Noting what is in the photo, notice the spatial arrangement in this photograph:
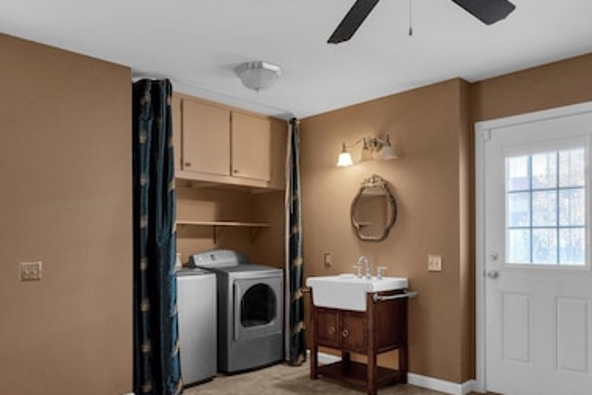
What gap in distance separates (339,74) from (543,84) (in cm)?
149

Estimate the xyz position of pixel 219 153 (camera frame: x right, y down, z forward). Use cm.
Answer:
(-71, -39, 453)

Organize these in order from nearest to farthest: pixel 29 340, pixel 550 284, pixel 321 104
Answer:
pixel 29 340 → pixel 550 284 → pixel 321 104

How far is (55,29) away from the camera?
3029 mm

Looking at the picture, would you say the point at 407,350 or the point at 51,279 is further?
the point at 407,350

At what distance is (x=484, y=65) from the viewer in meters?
3.84

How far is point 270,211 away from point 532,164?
2.54 meters

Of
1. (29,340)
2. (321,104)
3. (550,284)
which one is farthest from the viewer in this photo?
(321,104)

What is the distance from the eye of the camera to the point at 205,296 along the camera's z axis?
4.19 m

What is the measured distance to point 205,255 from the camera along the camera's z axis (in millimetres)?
4682

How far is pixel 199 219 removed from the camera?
4960 mm

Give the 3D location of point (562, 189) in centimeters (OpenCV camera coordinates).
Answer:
(190, -4, 370)

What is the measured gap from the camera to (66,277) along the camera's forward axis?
3.20 m

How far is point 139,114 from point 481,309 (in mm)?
3114

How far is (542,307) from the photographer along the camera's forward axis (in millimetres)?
3727

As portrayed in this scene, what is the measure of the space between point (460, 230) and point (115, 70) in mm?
2885

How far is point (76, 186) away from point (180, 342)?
1.52 meters

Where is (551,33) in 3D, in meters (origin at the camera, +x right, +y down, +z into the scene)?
(1.58, -1.01, 3.30)

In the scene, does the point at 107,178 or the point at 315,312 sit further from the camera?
the point at 315,312

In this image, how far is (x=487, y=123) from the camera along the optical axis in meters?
4.11

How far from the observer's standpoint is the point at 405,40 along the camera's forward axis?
3.34m

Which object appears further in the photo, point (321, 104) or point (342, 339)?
point (321, 104)

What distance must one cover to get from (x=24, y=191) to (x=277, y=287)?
2.50 meters
